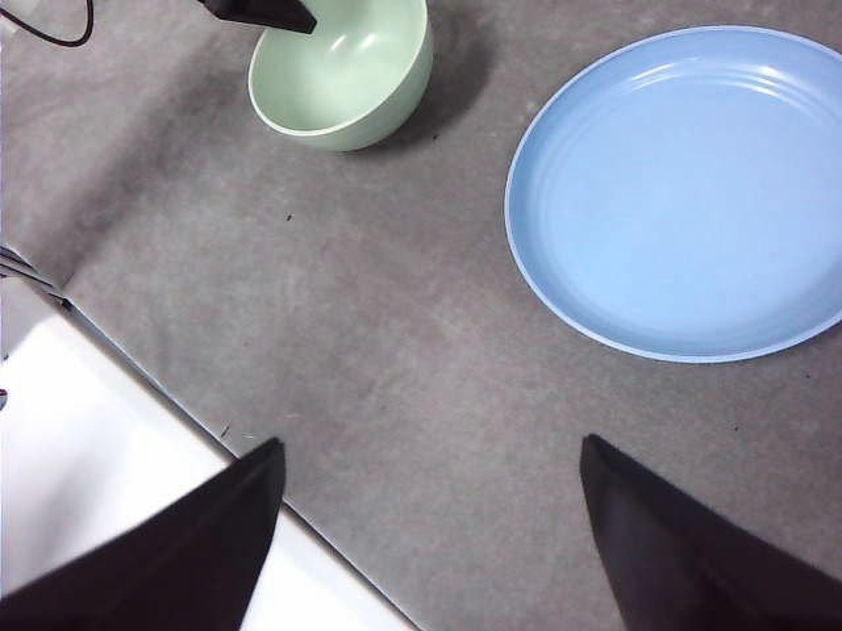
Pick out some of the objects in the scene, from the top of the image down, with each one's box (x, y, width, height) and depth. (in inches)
light green bowl: [249, 0, 184, 151]; 18.2 in
blue plate: [505, 26, 337, 337]; 13.4 in

